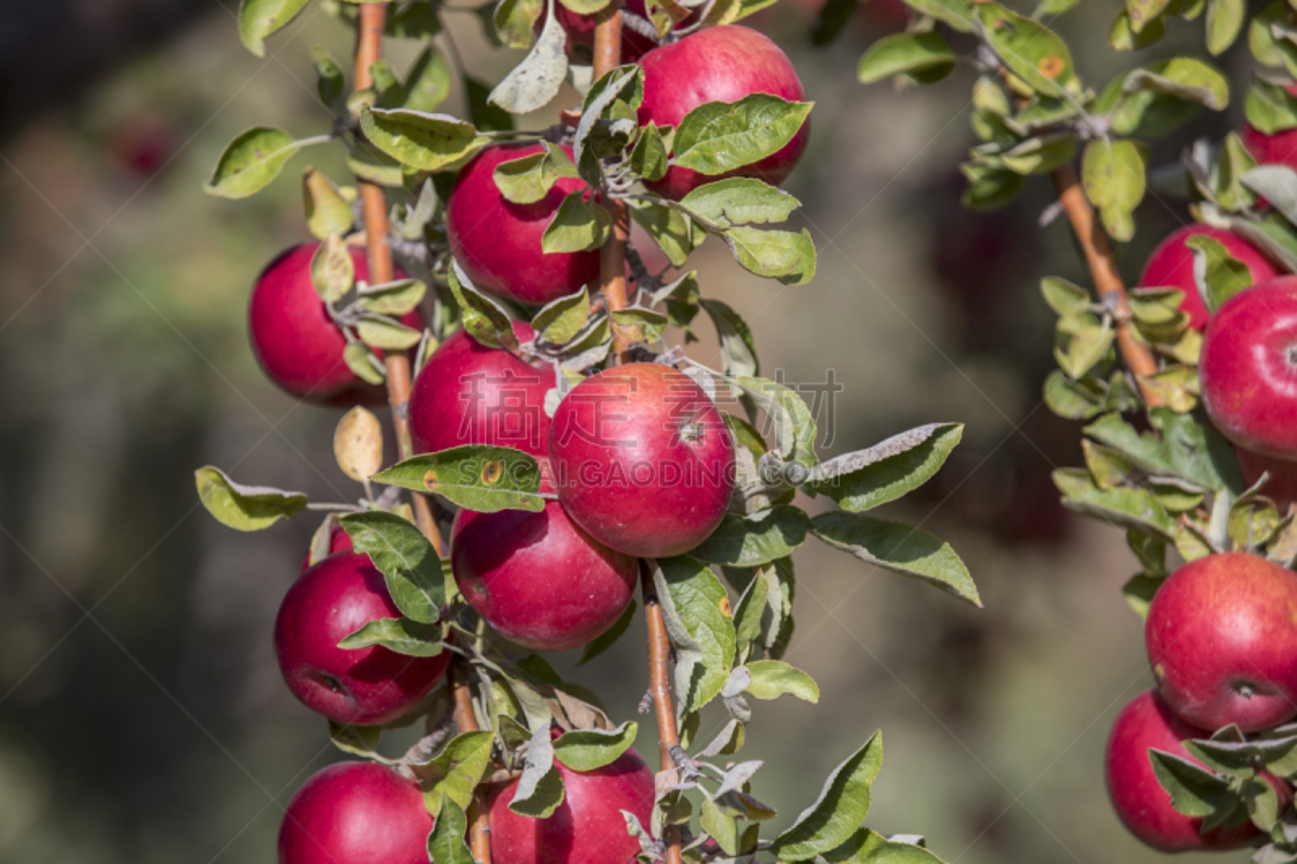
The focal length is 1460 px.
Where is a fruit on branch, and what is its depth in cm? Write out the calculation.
Pixel: (642, 459)
Opposite edges: (594, 376), (693, 547)
Size in pixels = √((693 − 594)² + (547 − 376)²) = 198 px
Physical size ≈ 7.4 cm
Depth = focal length × physical size / size in pixels = 1460 × 7.4 / 198 = 54.6 cm
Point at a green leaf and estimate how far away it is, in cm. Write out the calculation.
Pixel: (897, 550)
Opposite edges: (814, 517), (976, 585)
Size in pixels = √((976 − 814)² + (585 − 517)²) = 176 px
Physical size ≈ 6.9 cm
Depth = focal length × physical size / size in pixels = 1460 × 6.9 / 176 = 57.2 cm
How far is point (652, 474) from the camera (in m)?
0.543
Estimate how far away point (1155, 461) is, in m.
0.719
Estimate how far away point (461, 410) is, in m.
0.590
